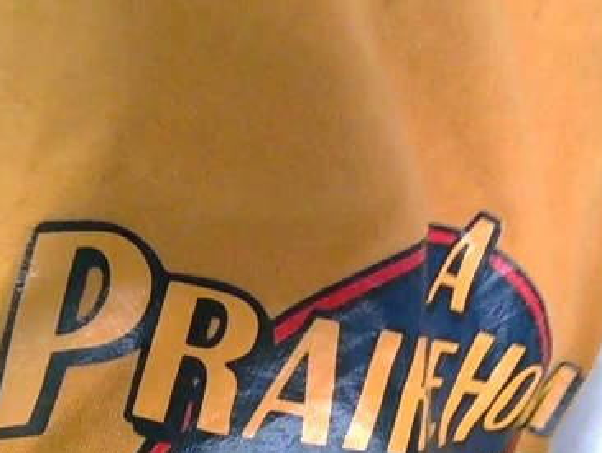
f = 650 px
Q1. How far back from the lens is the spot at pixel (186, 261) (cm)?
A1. roughly 10.5 centimeters

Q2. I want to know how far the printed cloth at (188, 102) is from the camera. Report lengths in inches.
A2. roughly 4.0 inches

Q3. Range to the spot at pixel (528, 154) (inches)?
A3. roughly 6.5 inches

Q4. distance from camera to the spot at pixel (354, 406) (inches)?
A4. roughly 4.9 inches

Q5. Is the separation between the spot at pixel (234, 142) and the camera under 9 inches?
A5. yes

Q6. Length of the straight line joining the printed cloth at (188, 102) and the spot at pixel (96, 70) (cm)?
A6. roughly 1.5 centimeters

